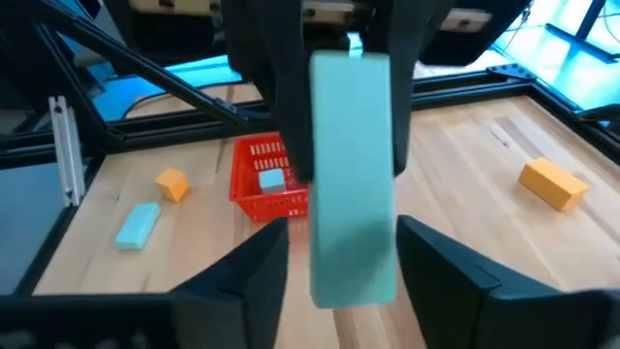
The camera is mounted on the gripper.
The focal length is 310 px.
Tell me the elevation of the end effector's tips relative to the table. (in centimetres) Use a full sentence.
To bring its tips level with the table, the hand must descend 22 centimetres.
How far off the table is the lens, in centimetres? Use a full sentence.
The lens's height over the table is 31 centimetres.
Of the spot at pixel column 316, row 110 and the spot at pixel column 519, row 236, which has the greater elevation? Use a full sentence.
Of the spot at pixel column 316, row 110 and the spot at pixel column 519, row 236, the spot at pixel column 316, row 110 is higher.
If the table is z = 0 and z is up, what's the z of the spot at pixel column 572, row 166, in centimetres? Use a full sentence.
Relative to the table, the height of the spot at pixel column 572, row 166 is 0 centimetres.
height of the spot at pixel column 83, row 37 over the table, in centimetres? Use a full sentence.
Relative to the table, the height of the spot at pixel column 83, row 37 is 18 centimetres.
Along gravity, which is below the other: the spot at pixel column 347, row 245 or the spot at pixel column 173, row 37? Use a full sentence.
The one that's lower is the spot at pixel column 347, row 245.
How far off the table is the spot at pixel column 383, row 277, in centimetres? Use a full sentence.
Relative to the table, the height of the spot at pixel column 383, row 277 is 20 centimetres.
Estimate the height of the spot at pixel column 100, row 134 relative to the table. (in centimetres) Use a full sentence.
Measured up from the table, the spot at pixel column 100, row 134 is at 4 centimetres.
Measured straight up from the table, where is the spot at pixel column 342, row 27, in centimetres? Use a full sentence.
Measured up from the table, the spot at pixel column 342, row 27 is at 25 centimetres.
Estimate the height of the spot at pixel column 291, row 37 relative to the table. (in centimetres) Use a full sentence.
Relative to the table, the height of the spot at pixel column 291, row 37 is 26 centimetres.
